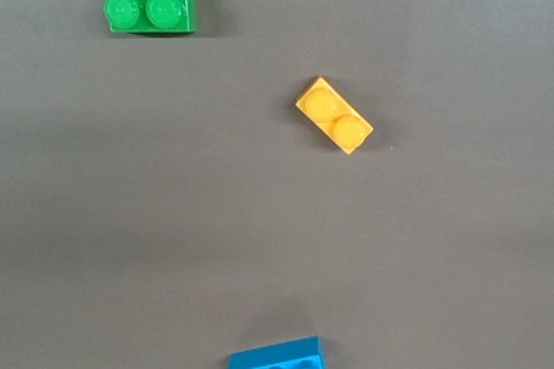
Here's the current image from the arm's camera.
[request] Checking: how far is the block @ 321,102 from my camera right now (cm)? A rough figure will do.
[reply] 45
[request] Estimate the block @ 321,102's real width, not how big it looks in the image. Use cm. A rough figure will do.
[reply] 3
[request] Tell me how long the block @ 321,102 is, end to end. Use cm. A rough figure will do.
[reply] 6
